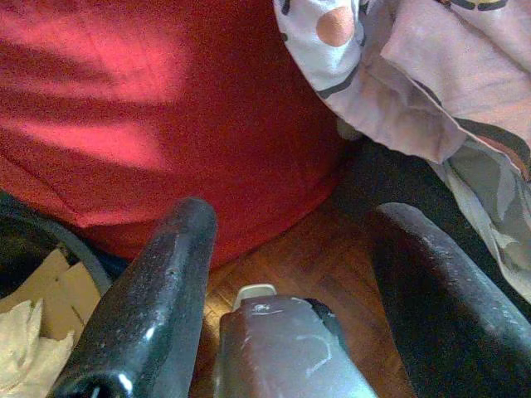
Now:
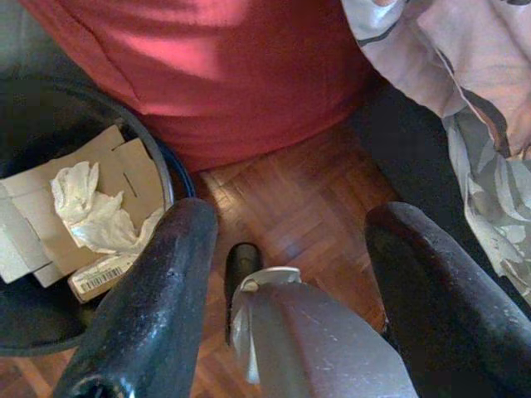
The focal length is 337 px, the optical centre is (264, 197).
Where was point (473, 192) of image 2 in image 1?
[503, 245]
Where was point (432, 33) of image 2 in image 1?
[402, 65]
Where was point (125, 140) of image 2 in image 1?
[70, 265]
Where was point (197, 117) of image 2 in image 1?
[153, 220]
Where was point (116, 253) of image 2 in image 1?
out of view
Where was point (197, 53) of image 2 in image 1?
[130, 139]
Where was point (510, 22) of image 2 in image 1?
[489, 31]
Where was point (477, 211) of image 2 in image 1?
[516, 267]
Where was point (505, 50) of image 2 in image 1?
[494, 62]
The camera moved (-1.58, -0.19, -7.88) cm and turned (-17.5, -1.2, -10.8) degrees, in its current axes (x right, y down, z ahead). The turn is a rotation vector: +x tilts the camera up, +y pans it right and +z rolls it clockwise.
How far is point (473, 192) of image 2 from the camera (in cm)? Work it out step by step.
Match in image 1: (503, 245)
Lens distortion: small
Corrected for the turn = (503, 245) rotated by (17.5, 1.2, 10.8) degrees = (506, 187)
Shift in x = 506 − 473 = 33 px
Pixels from centre = 506 − 264 = 242 px
Depth = (focal length × move right − pixels from centre × move ahead) / shift = (337 × (-1.58) − 242 × (-7.88)) / 33 = (-532.46 − (-1906.96)) / 33 = 1374.5 / 33 = 41.7 cm
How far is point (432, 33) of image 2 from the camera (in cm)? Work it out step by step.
Match in image 1: (402, 65)
Lens distortion: small
Corrected for the turn = (402, 65) rotated by (17.5, 1.2, 10.8) degrees = (474, -39)
Shift in y = -39 − 33 = -72 px
Pixels from centre = -39 − 197 = -236 px
Depth = (focal length × move down − pixels from centre × move ahead) / shift = (337 × (-0.19) − (-236) × (-7.88)) / (-72) = (-64.03 − 1859.68) / (-72) = -1923.71 / (-72) = 26.7 cm
